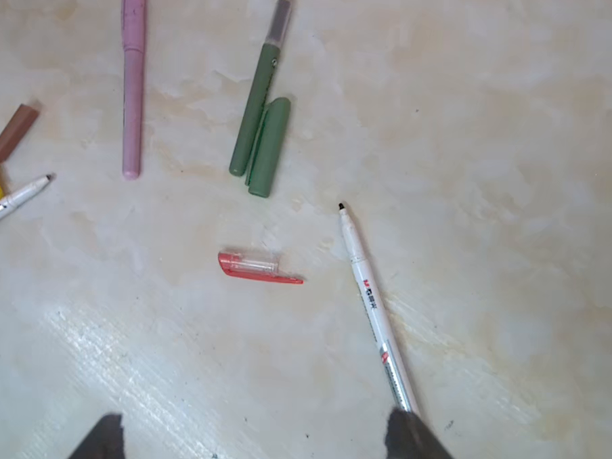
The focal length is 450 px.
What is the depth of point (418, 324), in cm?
25.0
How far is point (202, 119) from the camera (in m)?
0.296
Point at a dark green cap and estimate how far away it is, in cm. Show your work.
Position in the image: (271, 147)
Edge pixels: (255, 195), (283, 97)
Size in pixels = √((283 - 255)² + (195 - 97)²) = 102 px
Real size ≈ 5.8 cm
Distance from the camera = focal length · real size / size in pixels = 450 · 5.8 / 102 = 25.6 cm
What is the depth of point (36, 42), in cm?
33.1
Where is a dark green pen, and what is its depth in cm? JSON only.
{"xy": [256, 101], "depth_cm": 28.1}
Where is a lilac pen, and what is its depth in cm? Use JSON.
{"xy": [134, 73], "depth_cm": 30.1}
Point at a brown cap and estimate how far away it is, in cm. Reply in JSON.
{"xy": [13, 132], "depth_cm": 31.2}
